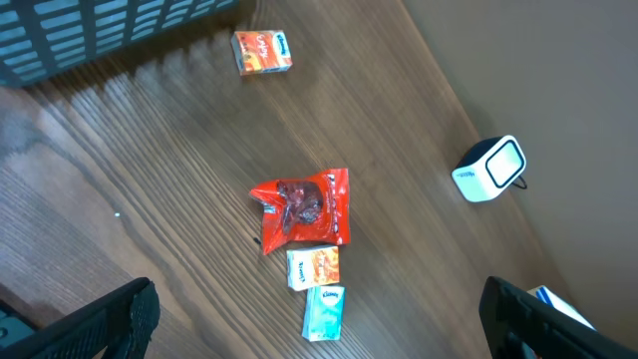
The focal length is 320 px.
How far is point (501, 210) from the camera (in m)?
0.739
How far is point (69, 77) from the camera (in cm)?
34.5
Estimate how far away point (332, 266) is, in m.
0.457
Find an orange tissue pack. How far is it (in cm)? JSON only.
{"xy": [260, 46], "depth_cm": 43.6}
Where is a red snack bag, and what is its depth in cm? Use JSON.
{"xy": [306, 203], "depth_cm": 42.6}
